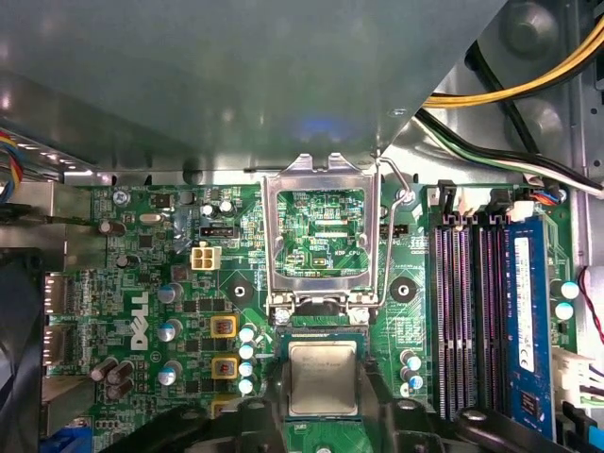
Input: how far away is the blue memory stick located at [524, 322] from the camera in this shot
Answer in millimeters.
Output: Estimated at 152 millimeters.
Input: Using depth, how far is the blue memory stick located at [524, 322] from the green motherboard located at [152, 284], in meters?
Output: Around 0.163 meters, point to point.
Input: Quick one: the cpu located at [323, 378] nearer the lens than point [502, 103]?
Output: Yes.
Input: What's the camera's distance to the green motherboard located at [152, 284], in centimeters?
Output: Roughly 17.3 centimeters from the viewpoint.
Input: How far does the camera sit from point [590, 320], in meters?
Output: 0.179 meters or so.
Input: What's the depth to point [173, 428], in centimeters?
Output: Roughly 9.3 centimeters.
